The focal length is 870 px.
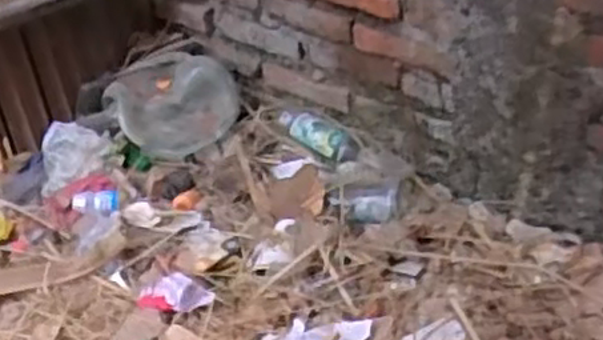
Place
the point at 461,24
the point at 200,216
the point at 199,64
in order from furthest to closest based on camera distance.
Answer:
the point at 199,64 → the point at 200,216 → the point at 461,24

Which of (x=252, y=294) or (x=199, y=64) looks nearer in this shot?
(x=252, y=294)

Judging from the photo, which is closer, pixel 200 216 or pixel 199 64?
pixel 200 216

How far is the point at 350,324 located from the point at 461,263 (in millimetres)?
206

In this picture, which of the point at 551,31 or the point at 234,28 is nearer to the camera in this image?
the point at 551,31

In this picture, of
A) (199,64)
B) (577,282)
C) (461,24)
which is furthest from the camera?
(199,64)

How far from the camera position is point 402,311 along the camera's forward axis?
118.0 cm

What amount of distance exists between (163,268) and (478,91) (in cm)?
54.1

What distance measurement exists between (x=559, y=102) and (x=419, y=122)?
0.837ft

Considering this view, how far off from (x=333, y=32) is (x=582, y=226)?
20.19 inches

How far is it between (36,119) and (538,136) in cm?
90.5

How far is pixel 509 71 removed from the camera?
4.068 ft

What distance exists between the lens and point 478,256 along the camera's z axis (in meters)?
1.260

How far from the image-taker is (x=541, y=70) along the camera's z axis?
1212mm

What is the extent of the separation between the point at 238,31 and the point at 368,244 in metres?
0.570

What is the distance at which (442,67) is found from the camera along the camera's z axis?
4.360ft

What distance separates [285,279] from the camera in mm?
1271

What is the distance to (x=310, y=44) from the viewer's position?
1.523m

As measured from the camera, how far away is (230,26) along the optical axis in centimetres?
167.8

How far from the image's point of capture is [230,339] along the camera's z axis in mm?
1169

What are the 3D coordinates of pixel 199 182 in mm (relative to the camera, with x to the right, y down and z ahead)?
(-176, 21, 1500)

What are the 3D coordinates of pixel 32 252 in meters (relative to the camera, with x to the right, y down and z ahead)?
(-0.431, 0.132, 1.390)

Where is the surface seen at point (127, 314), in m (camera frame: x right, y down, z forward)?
(-0.253, 0.209, 1.256)
